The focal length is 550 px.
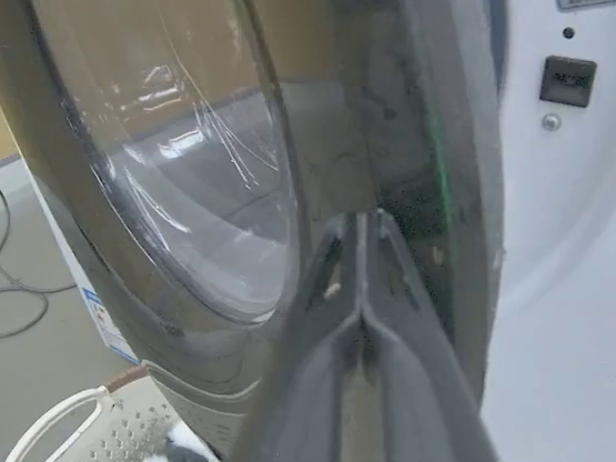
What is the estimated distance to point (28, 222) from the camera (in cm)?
111.0

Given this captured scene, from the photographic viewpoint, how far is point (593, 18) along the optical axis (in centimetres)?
22.8

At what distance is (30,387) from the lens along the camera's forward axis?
0.778 meters

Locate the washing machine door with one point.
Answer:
(145, 137)

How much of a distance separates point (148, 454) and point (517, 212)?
482 mm

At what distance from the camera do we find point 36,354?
82.4 cm

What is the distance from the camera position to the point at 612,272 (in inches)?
10.88

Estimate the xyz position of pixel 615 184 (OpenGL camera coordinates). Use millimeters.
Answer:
(149, 22, -252)

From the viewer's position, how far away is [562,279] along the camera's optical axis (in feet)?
0.979

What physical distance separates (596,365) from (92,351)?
698 millimetres

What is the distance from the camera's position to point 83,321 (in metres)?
0.870

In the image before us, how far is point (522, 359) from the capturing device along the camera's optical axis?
0.347 meters

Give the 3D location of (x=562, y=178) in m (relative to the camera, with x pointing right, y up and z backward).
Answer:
(0.134, 0.028, -0.279)
